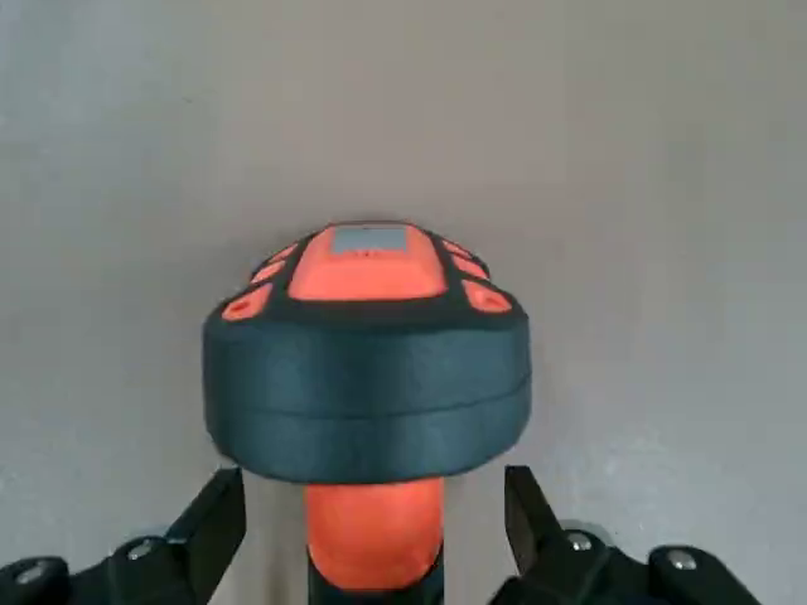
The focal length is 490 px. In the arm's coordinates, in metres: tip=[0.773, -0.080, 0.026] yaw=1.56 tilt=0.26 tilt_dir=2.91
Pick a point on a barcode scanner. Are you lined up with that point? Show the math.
Barcode scanner: pixel (367, 366)
Spot straight below the gripper: (378, 475)
Offset right in the image ≈ -0.001 m
Offset up in the image ≈ 0.034 m
Image right, in the arm's axes = (cos(yaw), sin(yaw)) = (cos(1.56), sin(1.56)) = (0.011, 1.000)
Image up, in the arm's axes = (-sin(yaw), cos(yaw)) = (-1.000, 0.011)
Move = offset right * image right + offset up * image up = -0.001 * (0.011, 1.000) + 0.034 * (-1.000, 0.011) = (-0.034, -0.001) m
Target = tip + move = (0.773, -0.080) + (-0.034, -0.001) = (0.739, -0.081) m
Distance to move = sqrt((-0.034)^2 + (-0.001)^2) = 0.034 m
Lined up (within 0.02 m)? 0.034 >= 0.02, so no
